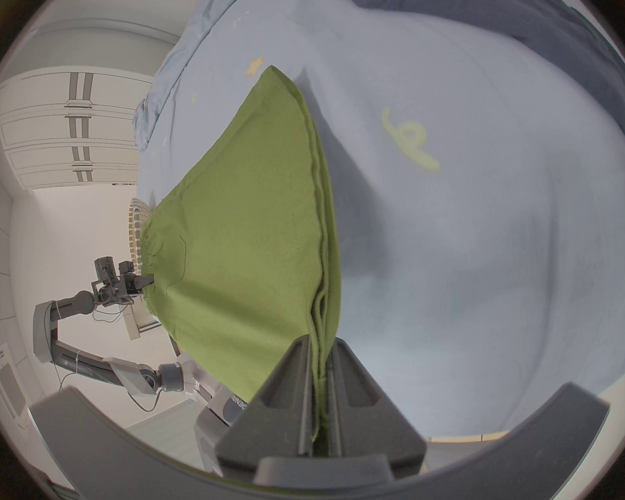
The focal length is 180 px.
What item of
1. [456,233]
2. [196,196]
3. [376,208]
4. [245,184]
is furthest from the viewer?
[196,196]

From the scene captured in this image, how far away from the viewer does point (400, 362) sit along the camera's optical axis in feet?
0.355

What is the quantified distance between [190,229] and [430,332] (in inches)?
12.70

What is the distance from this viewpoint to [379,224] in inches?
4.31

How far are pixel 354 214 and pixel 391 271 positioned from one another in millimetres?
44

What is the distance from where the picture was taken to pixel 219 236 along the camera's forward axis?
203 mm

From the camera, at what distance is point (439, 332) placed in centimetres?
9.2

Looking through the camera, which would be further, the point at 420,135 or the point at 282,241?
the point at 282,241

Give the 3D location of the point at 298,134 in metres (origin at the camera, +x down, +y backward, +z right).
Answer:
(-0.089, -0.125, -0.011)

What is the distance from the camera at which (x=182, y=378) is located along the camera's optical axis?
371 mm

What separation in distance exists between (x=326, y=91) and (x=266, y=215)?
0.118m

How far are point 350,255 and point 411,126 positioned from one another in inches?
3.73

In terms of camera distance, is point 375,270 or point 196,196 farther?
point 196,196

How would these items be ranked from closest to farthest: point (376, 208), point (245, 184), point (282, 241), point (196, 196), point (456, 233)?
point (456, 233)
point (376, 208)
point (282, 241)
point (245, 184)
point (196, 196)

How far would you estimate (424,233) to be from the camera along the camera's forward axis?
9.5 cm

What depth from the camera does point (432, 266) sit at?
0.093 m

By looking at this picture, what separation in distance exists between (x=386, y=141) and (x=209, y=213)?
21.4 cm

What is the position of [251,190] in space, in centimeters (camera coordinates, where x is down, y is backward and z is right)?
(-5.7, -16.3, -5.9)

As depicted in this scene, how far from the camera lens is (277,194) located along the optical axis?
14.5cm

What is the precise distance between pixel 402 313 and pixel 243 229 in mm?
157

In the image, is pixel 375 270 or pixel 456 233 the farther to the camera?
pixel 375 270

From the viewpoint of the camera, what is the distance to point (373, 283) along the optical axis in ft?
0.380

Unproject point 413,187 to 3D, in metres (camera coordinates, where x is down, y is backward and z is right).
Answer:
(-0.037, -0.095, 0.060)
